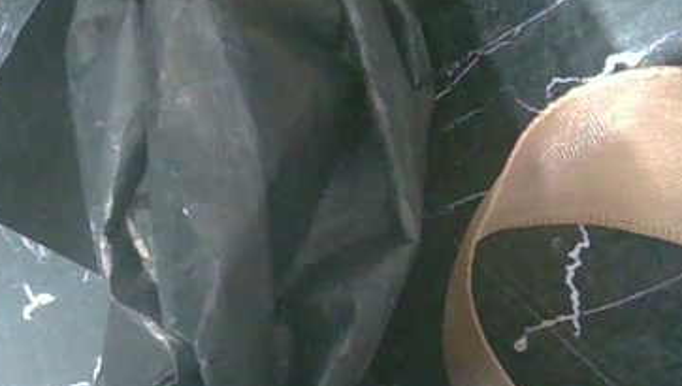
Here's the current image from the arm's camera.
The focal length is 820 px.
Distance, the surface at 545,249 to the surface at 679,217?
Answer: Approximately 0.021 m
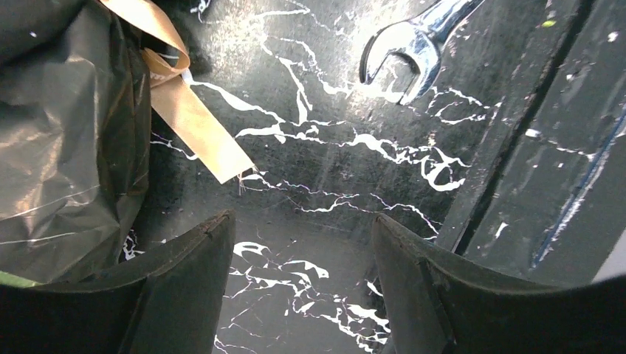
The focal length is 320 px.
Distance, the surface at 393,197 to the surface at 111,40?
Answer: Approximately 0.191 m
